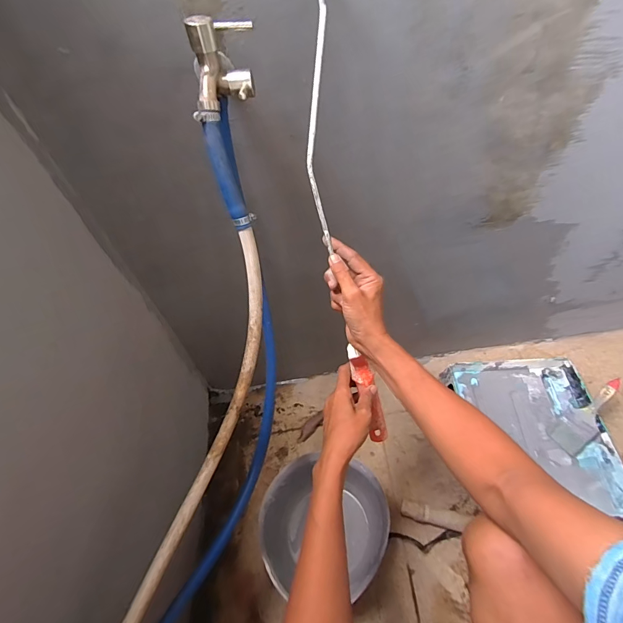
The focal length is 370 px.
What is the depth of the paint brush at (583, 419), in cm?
79.4
